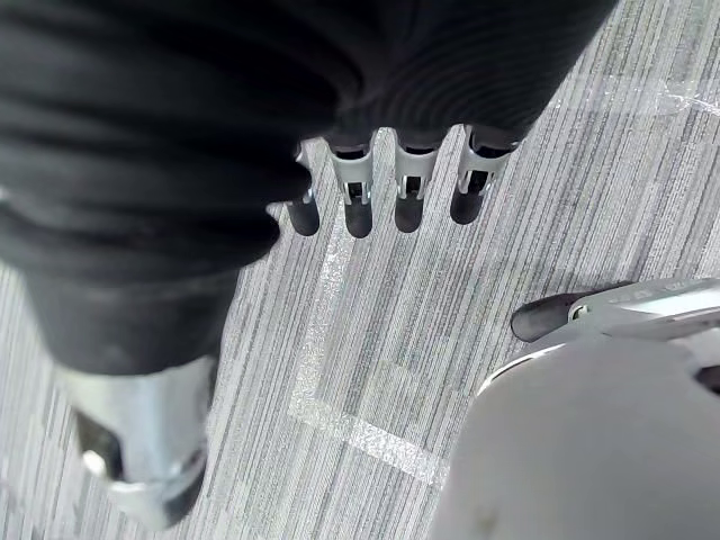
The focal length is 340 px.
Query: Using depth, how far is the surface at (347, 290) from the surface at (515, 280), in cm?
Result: 26.6
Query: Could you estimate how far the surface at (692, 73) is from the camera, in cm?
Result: 42.2
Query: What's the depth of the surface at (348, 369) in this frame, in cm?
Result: 59.0
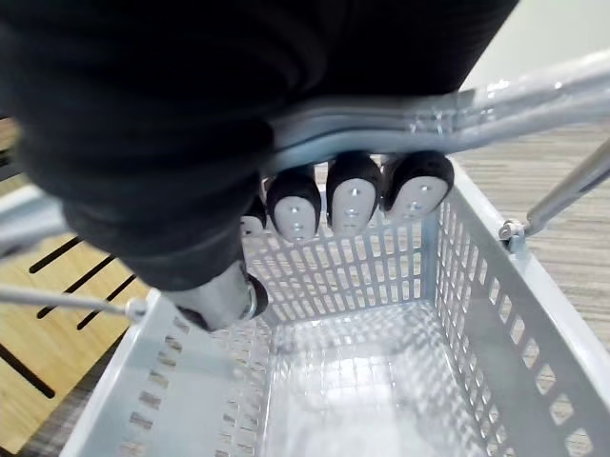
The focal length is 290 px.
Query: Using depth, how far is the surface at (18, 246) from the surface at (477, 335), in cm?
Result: 25.2
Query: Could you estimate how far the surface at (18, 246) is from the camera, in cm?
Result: 8.2
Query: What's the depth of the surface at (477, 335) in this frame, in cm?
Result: 20.5
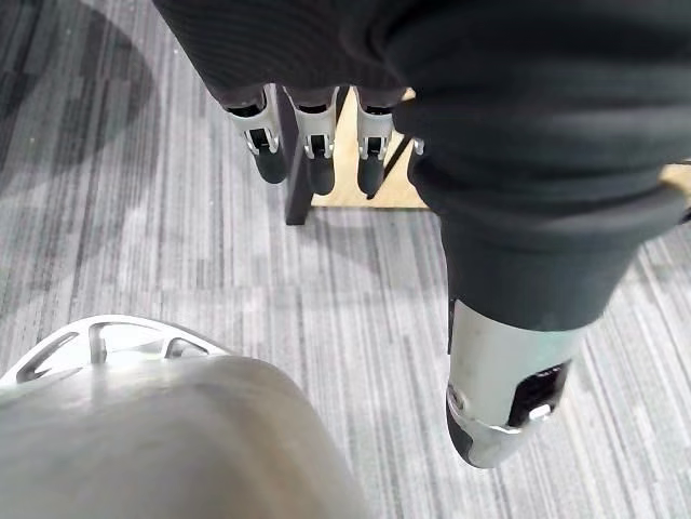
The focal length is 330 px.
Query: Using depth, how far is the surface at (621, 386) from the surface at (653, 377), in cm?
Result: 7.9
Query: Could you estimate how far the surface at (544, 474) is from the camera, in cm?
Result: 48.8
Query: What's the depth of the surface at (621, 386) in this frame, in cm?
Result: 56.4
